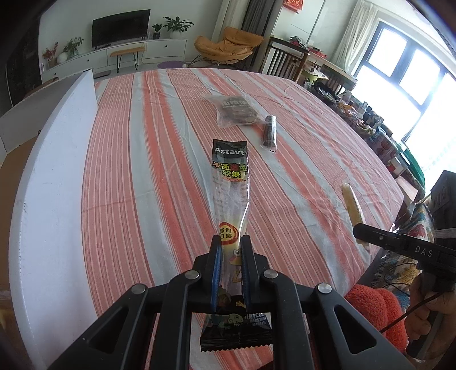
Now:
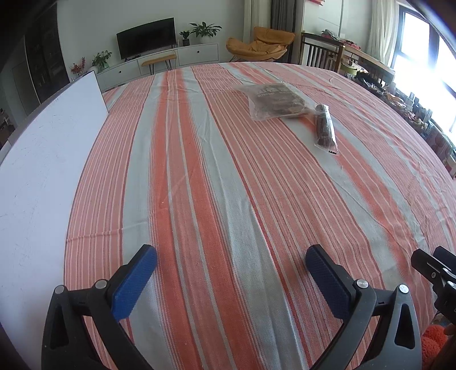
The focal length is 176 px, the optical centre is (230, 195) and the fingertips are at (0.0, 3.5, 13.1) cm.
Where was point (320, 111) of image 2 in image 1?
[268, 121]
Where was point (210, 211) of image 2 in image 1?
[194, 185]
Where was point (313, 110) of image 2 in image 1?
[263, 120]
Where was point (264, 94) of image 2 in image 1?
[228, 106]
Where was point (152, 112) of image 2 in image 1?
[140, 113]
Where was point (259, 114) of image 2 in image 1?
[223, 122]
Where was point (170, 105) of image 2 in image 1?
[154, 108]
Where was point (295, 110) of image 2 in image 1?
[249, 120]
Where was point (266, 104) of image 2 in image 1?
[229, 114]
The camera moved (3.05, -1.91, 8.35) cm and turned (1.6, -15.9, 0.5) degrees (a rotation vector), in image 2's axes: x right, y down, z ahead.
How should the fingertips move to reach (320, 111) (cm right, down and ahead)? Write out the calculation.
In image 1: (268, 121)
Lens distortion: too large to triangulate
Estimated depth ≈ 20.1 cm
Right of the camera ≈ 12.6 cm
Down from the camera ≈ -11.9 cm
Offset = (right, down, depth) − fingertips = (12.6, -11.9, 20.1) − (0.0, 3.5, 13.1) = (12.6, -15.4, 7.0) cm
Between the fingers? no
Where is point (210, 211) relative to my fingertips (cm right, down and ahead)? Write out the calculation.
In image 1: (194, 185)
Lens distortion: small
With the camera's turn undone = (194, 185) rotated by (-1.6, 15.9, -0.5) degrees = (243, 190)
Shift in x = 243 − 210 = 33 px
Pixels from centre = 243 − 230 = 13 px
Depth = (focal length × move right − pixels from centre × move ahead) / shift = (176 × 3.05 − 13 × 8.35) / 33 = (536.8 − 108.55) / 33 = 428.25 / 33 = 13.0 cm
Right of the camera = (x − centre x) × depth / focal length = (210 − 230) × 13.0 / 176 = -1.5 cm
Down from the camera = (y − centre y) × depth / focal length = (211 − 195) × 13.0 / 176 = 1.2 cm
Offset = (right, down, depth) − fingertips = (-1.5, 1.2, 13.0) − (0.0, 3.5, 13.1) = (-1.5, -2.3, -0.1) cm
Between the fingers? no
